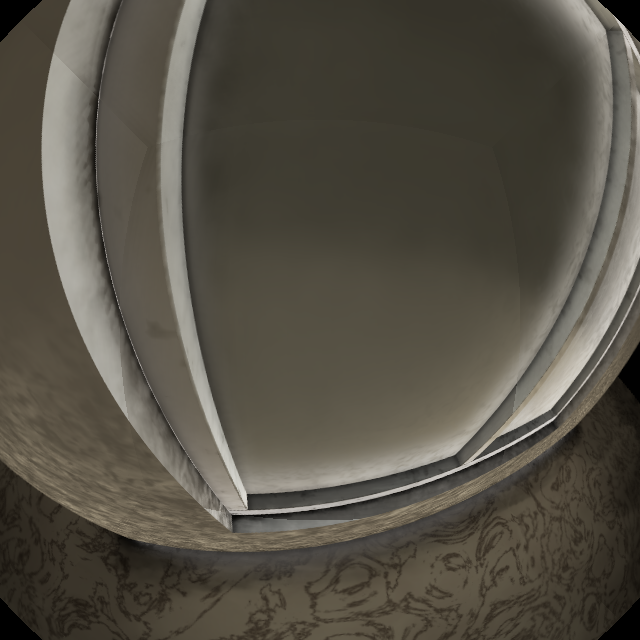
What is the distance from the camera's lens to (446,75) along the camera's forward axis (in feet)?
0.418

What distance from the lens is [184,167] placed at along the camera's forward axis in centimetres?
14.7

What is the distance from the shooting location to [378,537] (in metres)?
0.959

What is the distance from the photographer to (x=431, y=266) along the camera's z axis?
238 millimetres

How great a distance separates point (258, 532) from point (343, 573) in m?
0.801

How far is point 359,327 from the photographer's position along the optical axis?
0.869 ft

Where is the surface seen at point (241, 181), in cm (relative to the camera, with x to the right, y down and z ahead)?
(-5.8, -10.3, 16.4)

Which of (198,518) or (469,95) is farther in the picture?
(198,518)

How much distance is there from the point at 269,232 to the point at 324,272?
60 mm

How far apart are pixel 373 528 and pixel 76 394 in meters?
1.079

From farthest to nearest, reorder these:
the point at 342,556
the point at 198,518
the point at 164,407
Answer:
the point at 342,556 > the point at 198,518 > the point at 164,407

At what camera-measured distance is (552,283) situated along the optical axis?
297 mm

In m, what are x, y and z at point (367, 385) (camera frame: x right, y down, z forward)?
(0.063, 0.086, 0.325)

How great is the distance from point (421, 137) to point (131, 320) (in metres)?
0.277

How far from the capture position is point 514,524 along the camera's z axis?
0.899m

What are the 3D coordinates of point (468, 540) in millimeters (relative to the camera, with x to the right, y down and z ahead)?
(844, 1253, 884)

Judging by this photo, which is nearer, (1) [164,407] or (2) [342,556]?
(1) [164,407]

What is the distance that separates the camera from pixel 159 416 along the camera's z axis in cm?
21.8

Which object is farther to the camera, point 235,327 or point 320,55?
point 235,327

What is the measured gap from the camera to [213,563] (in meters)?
0.740

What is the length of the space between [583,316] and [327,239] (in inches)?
20.83

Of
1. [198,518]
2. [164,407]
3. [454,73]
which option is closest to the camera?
[454,73]

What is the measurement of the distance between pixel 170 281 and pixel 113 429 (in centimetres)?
14.6
